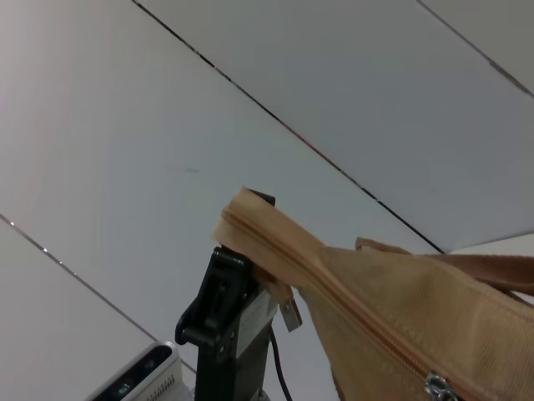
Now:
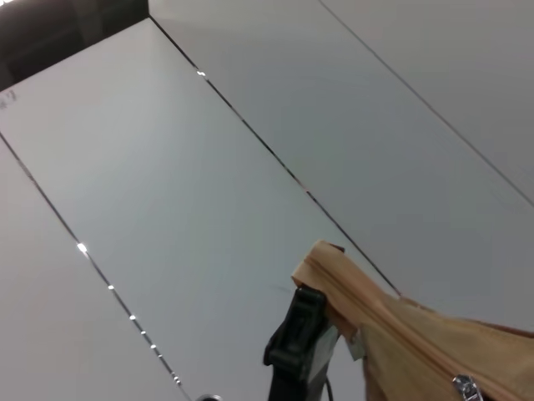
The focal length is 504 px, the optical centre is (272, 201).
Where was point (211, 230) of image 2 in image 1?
[93, 119]
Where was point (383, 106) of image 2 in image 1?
out of view
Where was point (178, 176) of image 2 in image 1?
[37, 60]
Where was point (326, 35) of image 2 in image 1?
out of view
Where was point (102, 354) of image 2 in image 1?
out of view
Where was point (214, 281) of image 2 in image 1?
[109, 177]
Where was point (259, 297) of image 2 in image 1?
[166, 186]
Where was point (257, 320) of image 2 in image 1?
[168, 210]
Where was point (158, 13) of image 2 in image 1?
out of view
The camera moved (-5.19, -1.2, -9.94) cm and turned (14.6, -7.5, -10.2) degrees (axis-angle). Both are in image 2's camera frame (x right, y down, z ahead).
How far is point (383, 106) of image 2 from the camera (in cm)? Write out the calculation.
Same point in image 1: out of view, so can't triangulate
Depth by eye ≈ 70.0 cm
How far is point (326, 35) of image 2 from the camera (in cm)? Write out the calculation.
Same point in image 1: out of view, so can't triangulate
Depth by eye ≈ 71.5 cm
